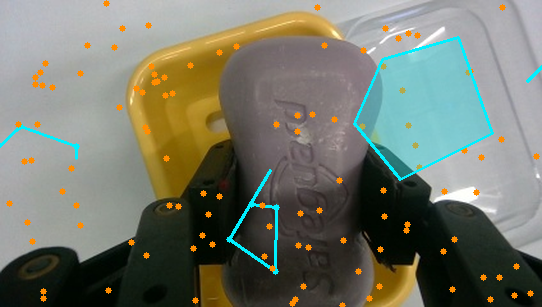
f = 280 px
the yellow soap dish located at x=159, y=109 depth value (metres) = 0.128
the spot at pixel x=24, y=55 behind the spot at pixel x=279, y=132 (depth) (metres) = 0.060
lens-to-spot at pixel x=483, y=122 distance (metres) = 0.150
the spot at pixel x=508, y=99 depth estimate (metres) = 0.151
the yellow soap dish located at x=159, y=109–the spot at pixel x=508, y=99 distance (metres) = 0.183
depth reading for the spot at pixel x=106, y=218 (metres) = 0.142
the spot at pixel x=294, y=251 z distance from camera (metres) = 0.078
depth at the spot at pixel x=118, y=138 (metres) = 0.143
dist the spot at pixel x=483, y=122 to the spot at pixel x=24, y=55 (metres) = 0.243
